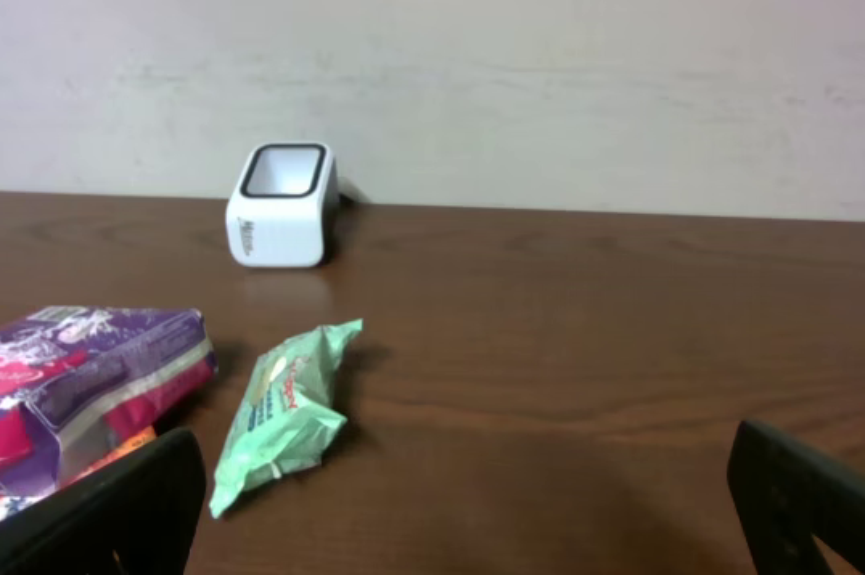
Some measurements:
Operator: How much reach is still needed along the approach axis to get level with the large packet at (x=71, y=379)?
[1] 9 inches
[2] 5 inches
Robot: 2
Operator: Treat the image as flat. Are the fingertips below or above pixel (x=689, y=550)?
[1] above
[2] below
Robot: 1
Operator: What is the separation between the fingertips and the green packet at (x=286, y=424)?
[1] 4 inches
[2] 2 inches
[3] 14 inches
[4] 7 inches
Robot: 4
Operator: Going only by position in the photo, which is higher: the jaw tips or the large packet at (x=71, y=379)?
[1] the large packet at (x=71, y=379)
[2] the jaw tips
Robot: 1
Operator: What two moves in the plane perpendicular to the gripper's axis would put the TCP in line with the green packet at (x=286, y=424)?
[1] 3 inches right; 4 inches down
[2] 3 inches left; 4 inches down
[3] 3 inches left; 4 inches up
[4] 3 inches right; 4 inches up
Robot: 2
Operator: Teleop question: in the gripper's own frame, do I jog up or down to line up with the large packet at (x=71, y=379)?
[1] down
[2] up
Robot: 1
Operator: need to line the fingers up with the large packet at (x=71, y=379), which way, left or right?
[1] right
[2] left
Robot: 2
